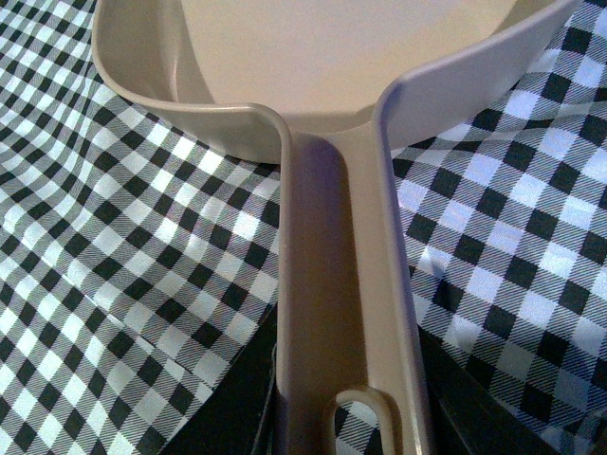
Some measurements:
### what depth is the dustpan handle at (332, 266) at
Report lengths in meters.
Estimated at 0.10 meters.

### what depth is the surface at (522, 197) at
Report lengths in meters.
Estimated at 0.15 meters.

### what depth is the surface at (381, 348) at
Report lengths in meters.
Estimated at 0.08 meters.

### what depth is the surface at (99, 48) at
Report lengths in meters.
Estimated at 0.15 meters.

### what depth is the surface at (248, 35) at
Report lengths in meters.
Estimated at 0.20 meters.

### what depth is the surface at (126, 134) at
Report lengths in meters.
Estimated at 0.21 meters.

